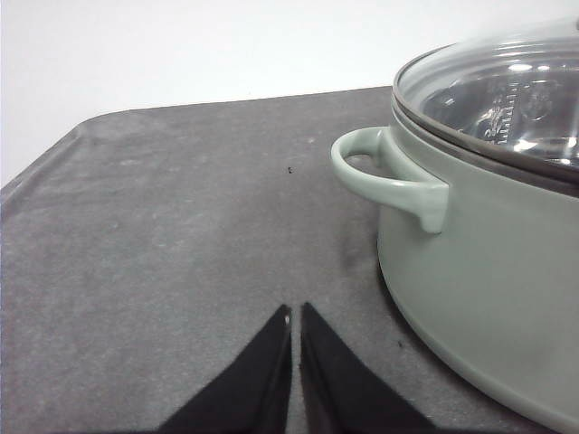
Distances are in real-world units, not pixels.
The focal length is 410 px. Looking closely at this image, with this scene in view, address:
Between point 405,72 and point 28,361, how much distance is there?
305 mm

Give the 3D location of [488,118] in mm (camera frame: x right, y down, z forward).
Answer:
(137, -71, 301)

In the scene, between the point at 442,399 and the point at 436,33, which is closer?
the point at 442,399

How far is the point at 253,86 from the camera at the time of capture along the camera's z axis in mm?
713

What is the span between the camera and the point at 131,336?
11.09 inches

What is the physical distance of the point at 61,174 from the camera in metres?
0.522

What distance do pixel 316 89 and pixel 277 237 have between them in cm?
43.1

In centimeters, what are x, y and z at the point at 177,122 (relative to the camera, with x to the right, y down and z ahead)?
(-19.7, -15.0, 65.9)

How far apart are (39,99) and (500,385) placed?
0.804m

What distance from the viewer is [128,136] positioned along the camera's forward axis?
0.619 metres

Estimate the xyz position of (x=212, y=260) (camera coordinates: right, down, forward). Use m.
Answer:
(-0.075, 0.037, 0.345)

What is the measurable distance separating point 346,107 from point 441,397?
50.7 centimetres

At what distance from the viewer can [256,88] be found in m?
0.715

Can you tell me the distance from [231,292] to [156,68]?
0.525 meters

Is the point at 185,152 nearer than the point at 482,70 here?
No

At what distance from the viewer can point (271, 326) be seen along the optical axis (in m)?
0.111

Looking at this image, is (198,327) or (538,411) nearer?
(538,411)

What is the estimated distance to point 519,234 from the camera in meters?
0.152

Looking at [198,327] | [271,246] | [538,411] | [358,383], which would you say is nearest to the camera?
[358,383]

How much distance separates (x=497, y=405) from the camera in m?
0.218

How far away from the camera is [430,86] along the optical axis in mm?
262

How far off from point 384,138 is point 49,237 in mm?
344

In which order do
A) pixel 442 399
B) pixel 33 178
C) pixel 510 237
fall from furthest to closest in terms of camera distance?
pixel 33 178
pixel 442 399
pixel 510 237
